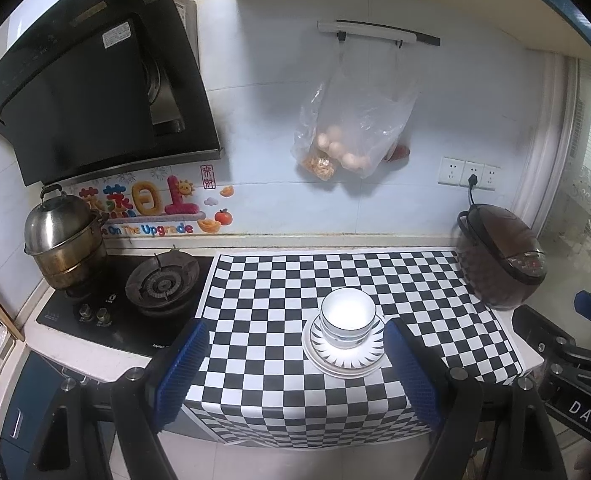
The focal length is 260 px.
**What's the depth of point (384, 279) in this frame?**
roughly 668 mm

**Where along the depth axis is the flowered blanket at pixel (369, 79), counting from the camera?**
I don't see the flowered blanket anywhere in the frame.

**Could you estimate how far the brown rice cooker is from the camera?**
roughly 452 mm

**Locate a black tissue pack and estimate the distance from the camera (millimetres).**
This image doesn't seem to have a black tissue pack in it.

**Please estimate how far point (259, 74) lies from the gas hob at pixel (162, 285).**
roughly 614 mm

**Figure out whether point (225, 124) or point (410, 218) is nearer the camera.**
point (225, 124)

